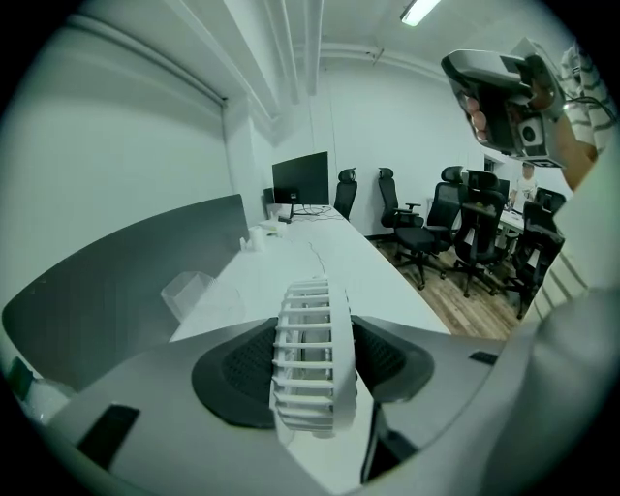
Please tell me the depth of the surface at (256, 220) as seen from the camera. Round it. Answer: Estimated at 110 cm.
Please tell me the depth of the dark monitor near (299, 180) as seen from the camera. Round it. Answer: Estimated at 104 cm.
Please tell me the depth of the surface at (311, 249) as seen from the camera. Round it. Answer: Estimated at 60 cm.
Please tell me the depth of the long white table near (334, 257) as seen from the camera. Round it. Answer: Estimated at 52 cm.
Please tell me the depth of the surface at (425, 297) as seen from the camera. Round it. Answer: Estimated at 110 cm.
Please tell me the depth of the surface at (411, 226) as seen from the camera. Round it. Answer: Estimated at 158 cm.
